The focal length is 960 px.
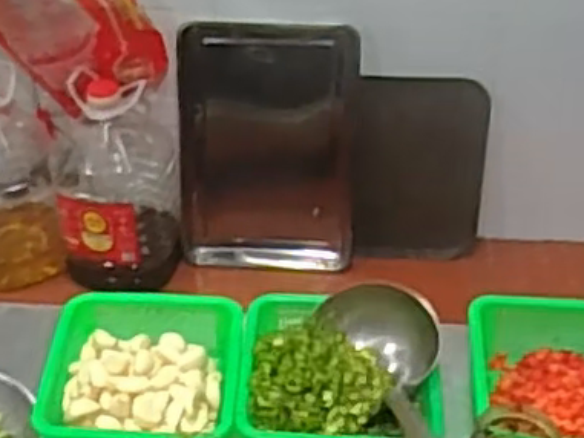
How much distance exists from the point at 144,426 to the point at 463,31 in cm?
153.2

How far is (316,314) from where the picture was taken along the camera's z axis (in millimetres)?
906

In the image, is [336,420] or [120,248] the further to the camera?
[120,248]

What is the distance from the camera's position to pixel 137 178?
2.191m

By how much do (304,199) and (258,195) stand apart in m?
0.113

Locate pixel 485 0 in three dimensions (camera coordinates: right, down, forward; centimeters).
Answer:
(41.7, -47.9, 213.5)

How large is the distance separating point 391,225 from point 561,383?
1.468m

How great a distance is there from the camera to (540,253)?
2412 millimetres

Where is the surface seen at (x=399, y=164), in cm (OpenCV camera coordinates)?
(24.9, -13.1, 231.4)

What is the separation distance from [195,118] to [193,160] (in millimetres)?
110

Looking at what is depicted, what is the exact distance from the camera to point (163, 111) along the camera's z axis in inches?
87.88

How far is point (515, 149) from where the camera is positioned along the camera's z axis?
2340 millimetres

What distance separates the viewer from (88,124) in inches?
83.34

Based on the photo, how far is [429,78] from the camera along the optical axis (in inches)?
87.63

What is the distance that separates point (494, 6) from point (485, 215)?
524 mm

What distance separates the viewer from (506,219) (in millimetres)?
2428

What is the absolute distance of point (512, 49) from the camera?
7.238ft

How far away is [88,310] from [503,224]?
164.4 centimetres

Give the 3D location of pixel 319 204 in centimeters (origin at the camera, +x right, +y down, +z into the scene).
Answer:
(6.2, -3.7, 234.7)
